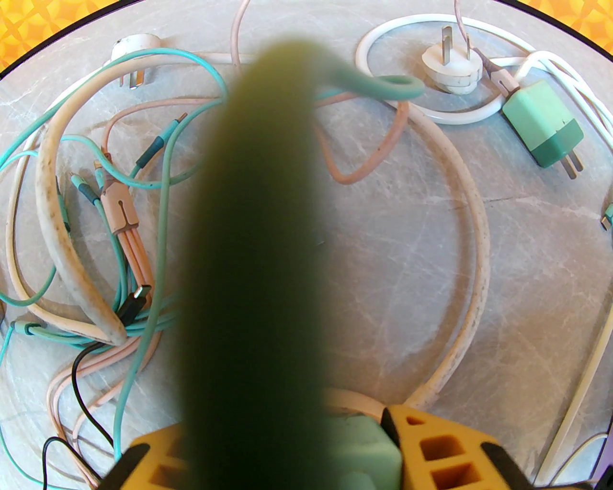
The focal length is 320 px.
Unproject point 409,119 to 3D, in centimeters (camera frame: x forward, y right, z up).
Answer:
(15.6, 5.6, 7.4)

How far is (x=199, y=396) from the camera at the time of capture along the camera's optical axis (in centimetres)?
13.3

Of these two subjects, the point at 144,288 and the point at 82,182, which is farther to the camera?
the point at 82,182

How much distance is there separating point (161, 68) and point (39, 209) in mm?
167

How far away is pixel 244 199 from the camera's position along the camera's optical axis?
0.150 metres

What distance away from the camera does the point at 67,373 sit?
0.439ft

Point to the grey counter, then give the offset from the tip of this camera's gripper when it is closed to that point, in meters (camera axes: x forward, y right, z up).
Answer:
(406, 239), offset (0.052, 0.052, 0.054)

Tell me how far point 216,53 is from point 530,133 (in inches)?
7.96

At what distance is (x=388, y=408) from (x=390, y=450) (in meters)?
0.023

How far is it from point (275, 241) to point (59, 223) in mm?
93

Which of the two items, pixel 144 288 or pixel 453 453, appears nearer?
pixel 453 453

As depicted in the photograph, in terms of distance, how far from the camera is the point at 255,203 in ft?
0.488

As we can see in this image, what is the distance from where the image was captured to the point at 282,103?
15.9 cm

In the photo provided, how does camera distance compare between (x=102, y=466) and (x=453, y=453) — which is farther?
(x=102, y=466)

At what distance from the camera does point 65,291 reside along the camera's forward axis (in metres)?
0.147

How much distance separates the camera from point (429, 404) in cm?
12.5

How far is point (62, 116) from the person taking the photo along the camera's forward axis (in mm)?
74

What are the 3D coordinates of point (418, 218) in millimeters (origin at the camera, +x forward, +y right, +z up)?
(145, 53, 18)
